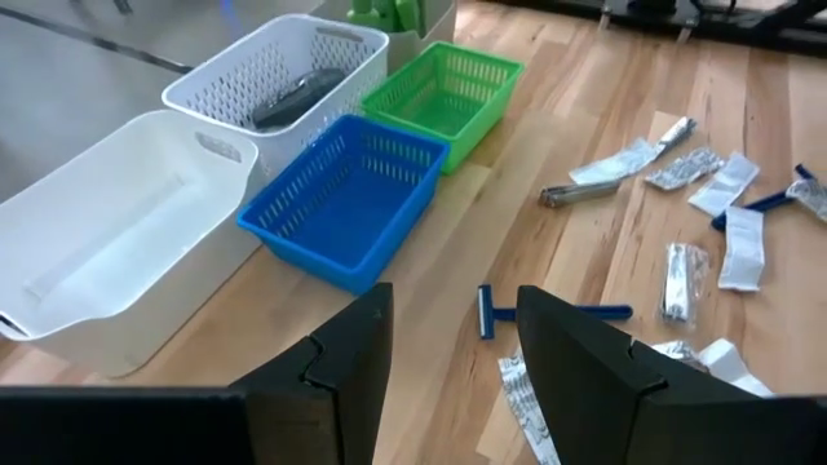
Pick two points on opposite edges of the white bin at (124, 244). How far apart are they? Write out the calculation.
Actual size ≈ 15.2 cm
Edge pixels: (57, 169), (197, 309)
Size in the image = √((197 − 57)² + (309 − 169)²) = 198 px
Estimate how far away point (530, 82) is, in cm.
52.2
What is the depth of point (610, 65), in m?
0.542
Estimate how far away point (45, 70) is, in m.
2.402
